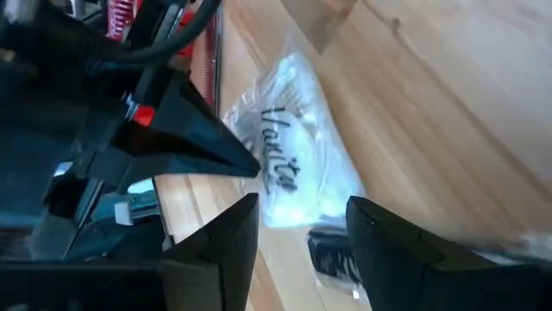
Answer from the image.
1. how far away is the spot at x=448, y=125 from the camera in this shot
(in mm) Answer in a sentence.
In camera coordinates, the spot at x=448, y=125 has a depth of 100 mm.
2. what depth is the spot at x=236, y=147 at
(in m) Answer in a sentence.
The range from the camera to the spot at x=236, y=147 is 0.165 m.
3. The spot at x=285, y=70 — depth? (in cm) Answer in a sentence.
In camera coordinates, the spot at x=285, y=70 has a depth of 14.9 cm.
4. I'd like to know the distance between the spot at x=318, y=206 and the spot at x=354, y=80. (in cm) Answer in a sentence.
The direct distance between the spot at x=318, y=206 and the spot at x=354, y=80 works out to 6.3 cm.
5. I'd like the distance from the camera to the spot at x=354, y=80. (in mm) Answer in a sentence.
The z-distance from the camera to the spot at x=354, y=80 is 131 mm.
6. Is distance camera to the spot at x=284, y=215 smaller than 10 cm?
no
